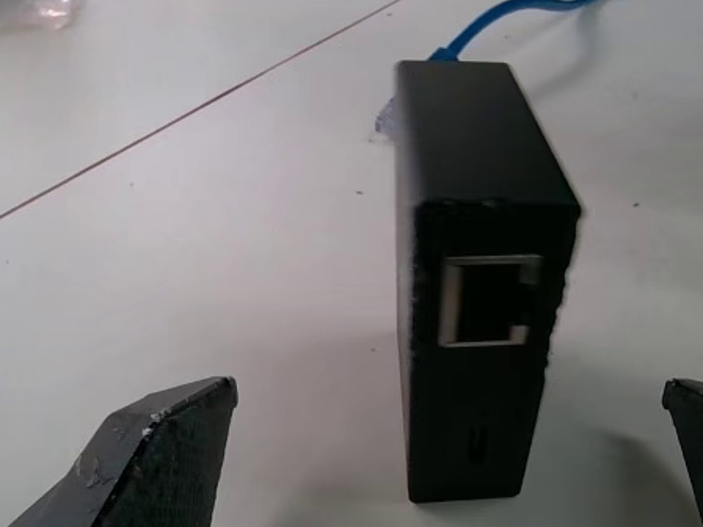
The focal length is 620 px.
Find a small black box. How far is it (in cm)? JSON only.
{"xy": [476, 270], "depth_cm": 7.5}
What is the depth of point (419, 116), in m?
0.086
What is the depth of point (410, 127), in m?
0.084
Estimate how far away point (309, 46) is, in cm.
27.0
